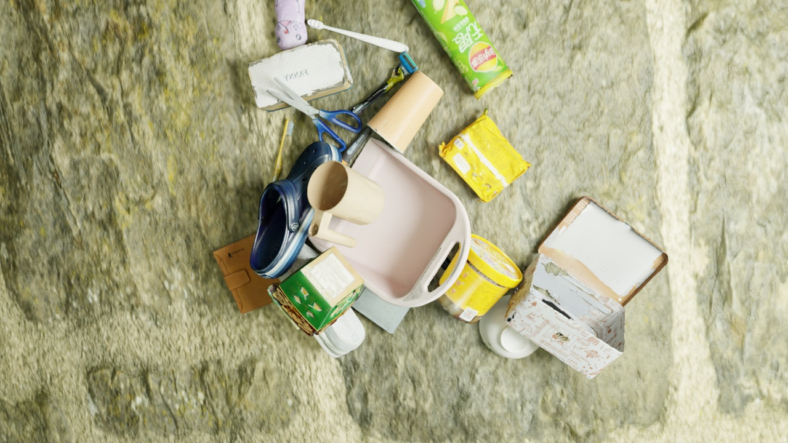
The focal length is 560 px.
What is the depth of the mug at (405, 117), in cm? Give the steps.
Opposite edges: (433, 81), (383, 139)
True size parallel to the image plane ≈ 12.8 cm
Size in the image = √((433 - 383)² + (139 - 81)²) = 77 px
Depth = focal length · true size / size in the image = 560 · 12.8 / 77 = 93.1 cm
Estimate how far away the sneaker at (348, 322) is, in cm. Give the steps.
Opposite edges: (297, 257), (356, 348)
True size parallel to the image plane ≈ 19.6 cm
Size in the image = √((356 - 297)² + (348 - 257)²) = 108 px
Depth = focal length · true size / size in the image = 560 · 19.6 / 108 = 101.6 cm
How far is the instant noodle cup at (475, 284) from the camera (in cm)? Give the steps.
Opposite edges: (501, 250), (451, 314)
True size parallel to the image plane ≈ 13.8 cm
Size in the image = √((501 - 451)² + (314 - 250)²) = 81 px
Depth = focal length · true size / size in the image = 560 · 13.8 / 81 = 95.4 cm
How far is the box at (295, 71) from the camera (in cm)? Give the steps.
Opposite edges: (252, 89), (347, 61)
True size parallel to the image plane ≈ 16.9 cm
Size in the image = √((347 - 252)² + (89 - 61)²) = 99 px
Depth = focal length · true size / size in the image = 560 · 16.9 / 99 = 95.6 cm
